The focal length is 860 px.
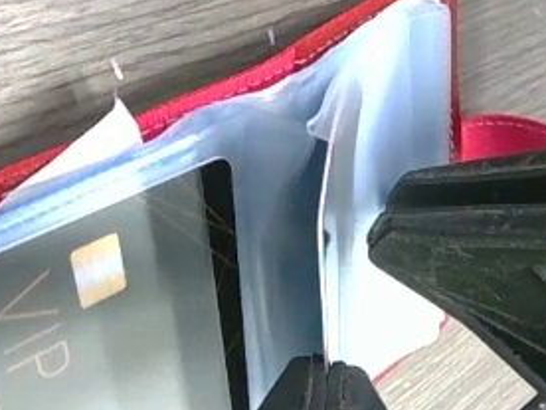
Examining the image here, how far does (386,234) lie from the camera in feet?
0.577

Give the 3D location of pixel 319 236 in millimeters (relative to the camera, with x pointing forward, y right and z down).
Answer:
(175, 10, 7)

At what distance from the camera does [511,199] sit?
0.614 ft

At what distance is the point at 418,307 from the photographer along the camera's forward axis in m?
0.222

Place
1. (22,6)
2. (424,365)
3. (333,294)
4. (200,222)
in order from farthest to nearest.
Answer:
1. (424,365)
2. (333,294)
3. (200,222)
4. (22,6)

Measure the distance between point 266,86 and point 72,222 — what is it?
4.5 cm

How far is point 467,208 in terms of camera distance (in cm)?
17.6

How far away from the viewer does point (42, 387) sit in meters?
0.138

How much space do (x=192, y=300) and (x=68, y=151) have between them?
39mm

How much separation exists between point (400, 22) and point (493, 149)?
0.058 m

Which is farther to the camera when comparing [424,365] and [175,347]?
[424,365]

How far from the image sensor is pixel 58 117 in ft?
0.455

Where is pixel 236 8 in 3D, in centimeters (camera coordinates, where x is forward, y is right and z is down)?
(15.7, -0.6, -3.5)

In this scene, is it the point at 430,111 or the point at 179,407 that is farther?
the point at 430,111

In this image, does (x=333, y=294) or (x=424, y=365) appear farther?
(x=424, y=365)

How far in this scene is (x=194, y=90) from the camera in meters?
0.156

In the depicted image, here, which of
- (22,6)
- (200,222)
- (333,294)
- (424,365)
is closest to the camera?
(22,6)

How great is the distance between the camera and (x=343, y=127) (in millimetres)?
175

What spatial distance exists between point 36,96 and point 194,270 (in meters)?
0.041

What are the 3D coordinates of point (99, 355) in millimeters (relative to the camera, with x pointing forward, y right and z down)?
(145, -29, 25)

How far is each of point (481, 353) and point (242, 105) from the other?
16.1 cm

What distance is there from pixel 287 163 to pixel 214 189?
19mm

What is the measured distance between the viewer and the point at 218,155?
15.1 centimetres
